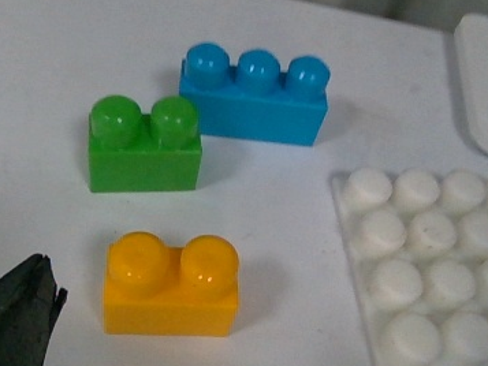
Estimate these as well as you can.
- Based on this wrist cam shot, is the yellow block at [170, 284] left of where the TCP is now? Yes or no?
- Yes.
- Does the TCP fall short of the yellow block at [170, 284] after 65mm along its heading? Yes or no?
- Yes.
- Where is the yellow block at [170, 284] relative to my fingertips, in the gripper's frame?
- Left 34mm, down 102mm, forward 114mm.
